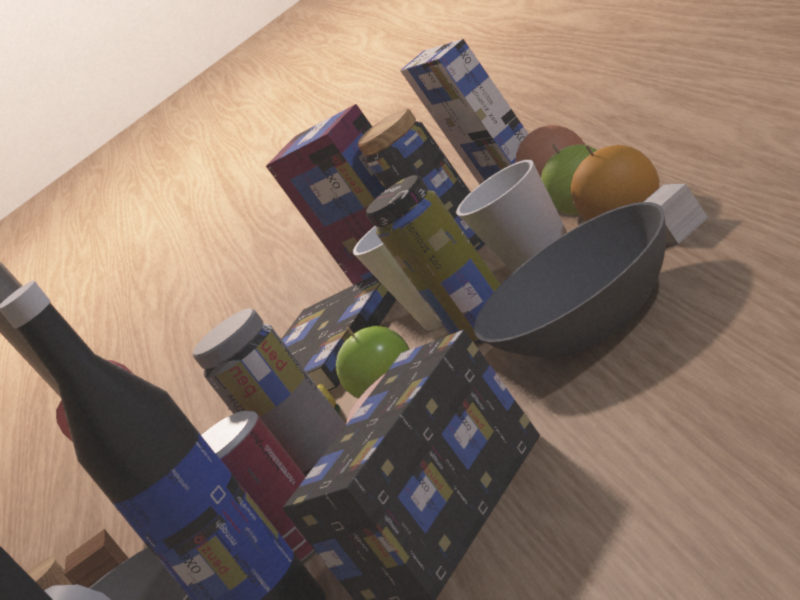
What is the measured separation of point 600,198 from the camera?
146.2 centimetres

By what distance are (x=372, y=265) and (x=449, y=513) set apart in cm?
45.5

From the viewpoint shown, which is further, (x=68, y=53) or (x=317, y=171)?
(x=68, y=53)

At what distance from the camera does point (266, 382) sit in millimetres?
1372

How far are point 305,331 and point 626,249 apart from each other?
463 mm

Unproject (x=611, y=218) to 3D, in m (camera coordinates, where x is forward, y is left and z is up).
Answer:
(1.401, -0.169, 0.065)

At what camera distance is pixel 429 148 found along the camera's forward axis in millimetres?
1693

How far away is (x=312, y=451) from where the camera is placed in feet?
4.557

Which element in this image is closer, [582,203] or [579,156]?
[582,203]

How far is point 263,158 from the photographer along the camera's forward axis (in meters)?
2.939

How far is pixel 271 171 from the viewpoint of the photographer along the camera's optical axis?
1.778 metres

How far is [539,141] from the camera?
1.652m

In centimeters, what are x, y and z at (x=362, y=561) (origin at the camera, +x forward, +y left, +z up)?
(113.1, 2.4, -16.9)

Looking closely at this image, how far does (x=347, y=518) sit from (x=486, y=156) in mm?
697

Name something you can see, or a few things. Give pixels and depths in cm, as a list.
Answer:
- box (466, 107): 170.0 cm
- bottle (160, 469): 116.3 cm

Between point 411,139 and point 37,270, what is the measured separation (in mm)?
1926

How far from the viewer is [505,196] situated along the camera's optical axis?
1490mm
